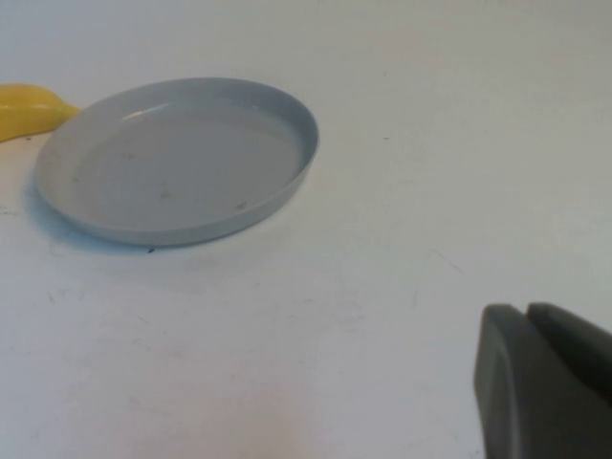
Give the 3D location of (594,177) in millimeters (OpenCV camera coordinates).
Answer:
(197, -44, 397)

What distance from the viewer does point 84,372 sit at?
28.8 cm

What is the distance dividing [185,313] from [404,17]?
454mm

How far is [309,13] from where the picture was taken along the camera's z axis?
2.110 ft

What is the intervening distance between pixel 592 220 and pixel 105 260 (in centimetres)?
29.9

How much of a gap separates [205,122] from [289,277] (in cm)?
18.4

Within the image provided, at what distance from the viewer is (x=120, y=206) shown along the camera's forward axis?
382 mm

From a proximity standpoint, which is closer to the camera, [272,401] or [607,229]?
[272,401]

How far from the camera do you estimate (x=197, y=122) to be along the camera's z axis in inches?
18.07

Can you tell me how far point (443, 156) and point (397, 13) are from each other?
0.928 ft

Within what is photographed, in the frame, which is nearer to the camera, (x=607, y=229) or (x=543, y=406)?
(x=543, y=406)

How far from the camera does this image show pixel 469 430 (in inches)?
10.15

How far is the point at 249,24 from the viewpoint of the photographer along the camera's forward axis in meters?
0.627

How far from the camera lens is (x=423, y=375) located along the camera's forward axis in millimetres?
280

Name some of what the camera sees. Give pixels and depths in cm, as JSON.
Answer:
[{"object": "grey-blue plate", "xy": [182, 158], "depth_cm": 42.3}]

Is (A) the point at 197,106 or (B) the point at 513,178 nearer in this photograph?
(B) the point at 513,178

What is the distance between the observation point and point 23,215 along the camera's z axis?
385mm

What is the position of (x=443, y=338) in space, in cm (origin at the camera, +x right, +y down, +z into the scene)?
(7.1, 4.9, 29.7)
